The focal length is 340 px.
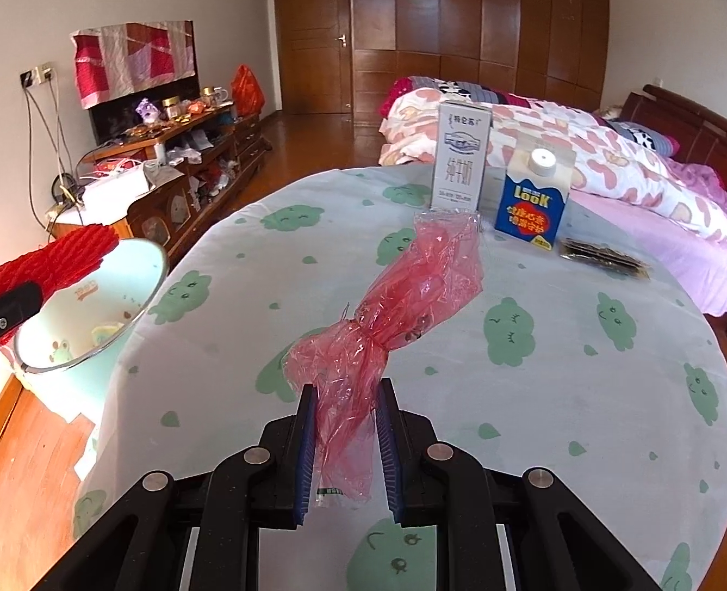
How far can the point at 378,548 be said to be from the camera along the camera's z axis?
127 millimetres

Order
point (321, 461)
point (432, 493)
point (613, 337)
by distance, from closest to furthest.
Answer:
1. point (432, 493)
2. point (321, 461)
3. point (613, 337)

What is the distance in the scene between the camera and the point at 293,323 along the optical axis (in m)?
0.244

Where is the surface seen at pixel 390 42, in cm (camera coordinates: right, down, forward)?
(30.4, -244.5, 256.6)

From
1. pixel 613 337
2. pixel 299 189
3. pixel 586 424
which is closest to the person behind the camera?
pixel 586 424

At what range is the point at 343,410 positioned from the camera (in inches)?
4.35

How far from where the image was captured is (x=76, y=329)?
13.53 inches

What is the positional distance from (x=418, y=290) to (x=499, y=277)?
195 millimetres

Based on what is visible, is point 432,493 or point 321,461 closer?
point 432,493

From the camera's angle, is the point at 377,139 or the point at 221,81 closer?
the point at 221,81

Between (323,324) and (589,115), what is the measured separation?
222.8cm

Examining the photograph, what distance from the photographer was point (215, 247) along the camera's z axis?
309 millimetres

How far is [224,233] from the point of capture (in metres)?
0.330

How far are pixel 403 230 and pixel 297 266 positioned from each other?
0.393 feet

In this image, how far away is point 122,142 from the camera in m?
1.061

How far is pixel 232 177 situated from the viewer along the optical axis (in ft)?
5.588

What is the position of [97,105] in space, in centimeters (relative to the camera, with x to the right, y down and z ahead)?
(-107.8, -80.7, 88.8)

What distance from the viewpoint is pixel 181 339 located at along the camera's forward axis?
8.65 inches

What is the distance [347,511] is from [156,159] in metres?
1.445

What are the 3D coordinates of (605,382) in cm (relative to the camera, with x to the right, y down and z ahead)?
(18.5, 6.3, 20.1)

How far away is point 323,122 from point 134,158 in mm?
2567

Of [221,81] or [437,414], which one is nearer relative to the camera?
[437,414]

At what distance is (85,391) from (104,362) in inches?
1.90
